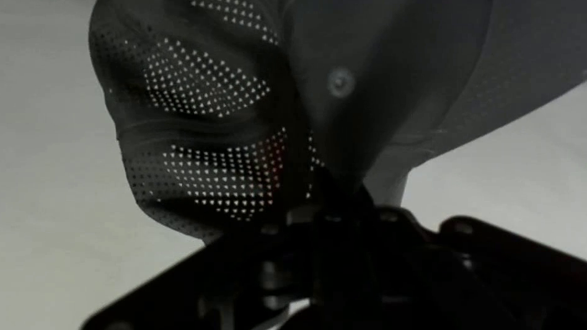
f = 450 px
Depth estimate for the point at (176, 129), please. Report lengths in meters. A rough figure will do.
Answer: 0.18 meters
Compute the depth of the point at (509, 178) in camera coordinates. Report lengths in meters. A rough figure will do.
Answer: 0.83 meters
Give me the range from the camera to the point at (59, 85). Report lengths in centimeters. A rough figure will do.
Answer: 83 centimeters
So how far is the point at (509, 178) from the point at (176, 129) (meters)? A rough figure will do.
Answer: 0.78 meters
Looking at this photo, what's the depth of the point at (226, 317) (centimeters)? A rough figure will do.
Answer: 11 centimeters
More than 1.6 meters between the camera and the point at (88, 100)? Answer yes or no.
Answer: no
